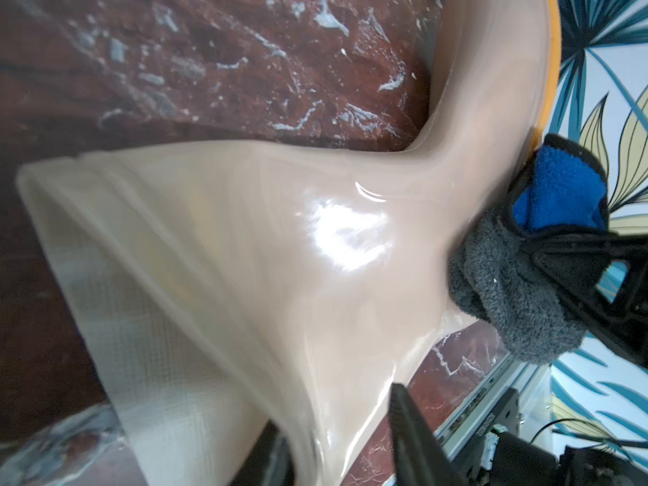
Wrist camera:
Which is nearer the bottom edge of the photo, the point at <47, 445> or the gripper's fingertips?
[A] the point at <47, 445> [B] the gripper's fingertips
A
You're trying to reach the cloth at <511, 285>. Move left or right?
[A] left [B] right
B
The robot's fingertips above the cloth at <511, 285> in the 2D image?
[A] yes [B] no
B
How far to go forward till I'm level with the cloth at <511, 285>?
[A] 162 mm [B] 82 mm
B
